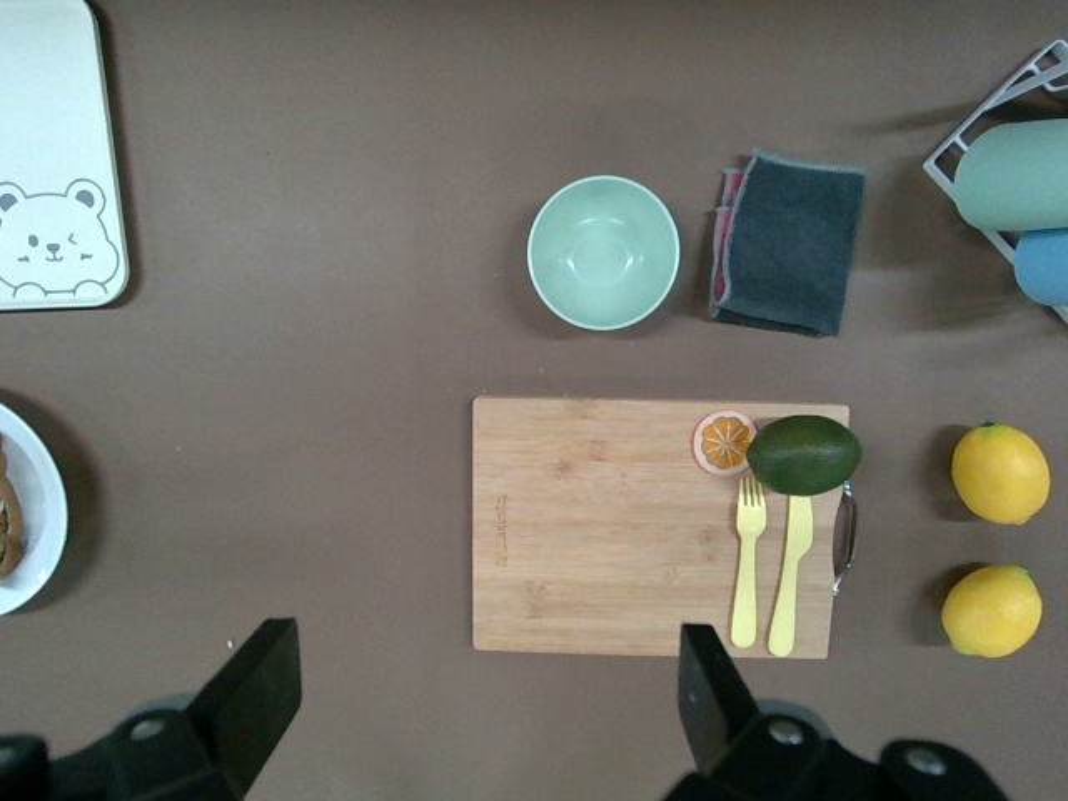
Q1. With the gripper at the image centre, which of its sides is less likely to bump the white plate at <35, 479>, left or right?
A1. right

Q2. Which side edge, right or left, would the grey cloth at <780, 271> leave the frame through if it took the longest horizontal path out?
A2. left

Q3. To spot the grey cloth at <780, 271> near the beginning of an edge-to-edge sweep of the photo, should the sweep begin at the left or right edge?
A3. right

